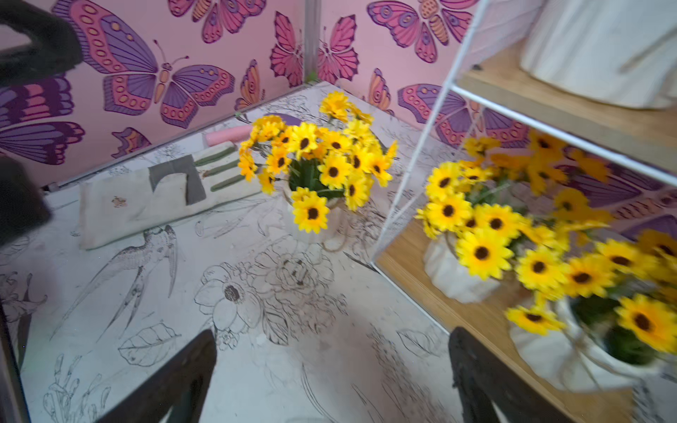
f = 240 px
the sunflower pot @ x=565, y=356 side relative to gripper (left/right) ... right
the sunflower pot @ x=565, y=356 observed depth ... 22.4 centimetres
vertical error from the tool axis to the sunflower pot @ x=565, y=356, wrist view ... down by 12.9 centimetres
